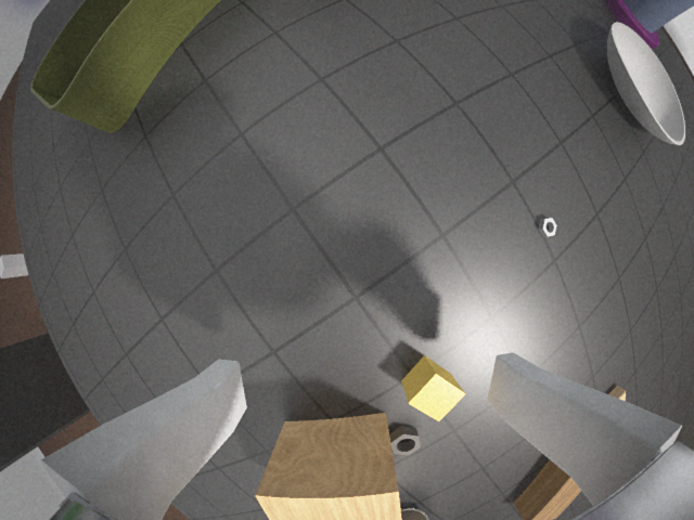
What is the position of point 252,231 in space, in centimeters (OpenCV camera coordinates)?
(-4.8, -1.4, 13.1)

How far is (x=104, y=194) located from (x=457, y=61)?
24.3cm

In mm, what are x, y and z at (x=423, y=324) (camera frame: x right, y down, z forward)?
(38, 32, 131)

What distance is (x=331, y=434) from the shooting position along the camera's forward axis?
12.1 cm

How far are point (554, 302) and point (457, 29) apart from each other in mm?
179

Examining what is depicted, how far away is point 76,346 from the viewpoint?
0.466 feet

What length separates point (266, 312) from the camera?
13.3 cm

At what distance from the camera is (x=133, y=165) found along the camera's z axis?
5.16 inches

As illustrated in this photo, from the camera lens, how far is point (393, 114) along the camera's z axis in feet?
0.410

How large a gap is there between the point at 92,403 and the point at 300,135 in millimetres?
284

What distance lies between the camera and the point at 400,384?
5.24 inches

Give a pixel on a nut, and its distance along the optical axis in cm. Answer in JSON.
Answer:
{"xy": [407, 445], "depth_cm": 13.2}

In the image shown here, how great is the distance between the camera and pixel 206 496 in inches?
5.74

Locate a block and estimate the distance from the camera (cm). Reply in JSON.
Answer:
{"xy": [432, 389], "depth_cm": 11.0}

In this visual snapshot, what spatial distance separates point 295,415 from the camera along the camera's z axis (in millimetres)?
136

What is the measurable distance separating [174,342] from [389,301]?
12.8 cm
